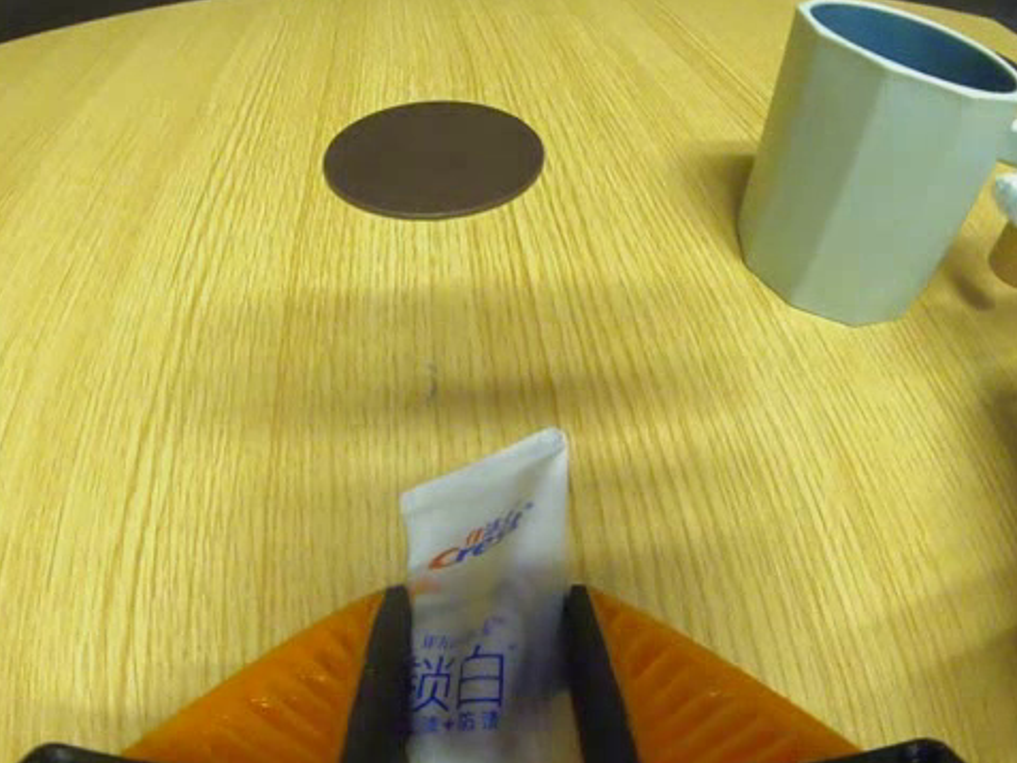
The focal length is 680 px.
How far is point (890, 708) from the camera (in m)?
0.13
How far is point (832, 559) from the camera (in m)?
0.16
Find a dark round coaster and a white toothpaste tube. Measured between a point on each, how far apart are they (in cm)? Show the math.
Dark round coaster: at (431, 158), depth ≈ 27.2 cm
White toothpaste tube: at (478, 599), depth ≈ 12.9 cm
Difference across the image ≈ 14.3 cm
Depth difference = 27.2 - 12.9 = 14.3 cm
Straight-line distance = √(difference across the image² + depth difference²) = √(14.3² + 14.3²) = 20.2 cm
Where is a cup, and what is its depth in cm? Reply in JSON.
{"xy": [896, 99], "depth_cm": 14.7}
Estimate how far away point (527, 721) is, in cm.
11.1
